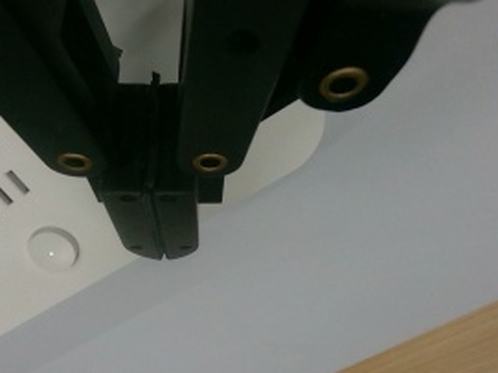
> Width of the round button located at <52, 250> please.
Approx. 15 mm.
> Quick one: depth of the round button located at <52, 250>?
Approx. 119 mm.
